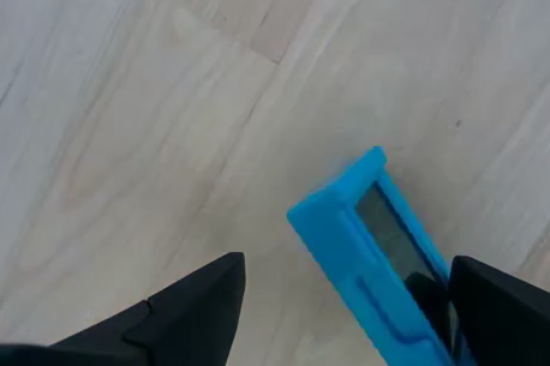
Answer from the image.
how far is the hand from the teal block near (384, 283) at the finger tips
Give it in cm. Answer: My estimate: 2.5cm.
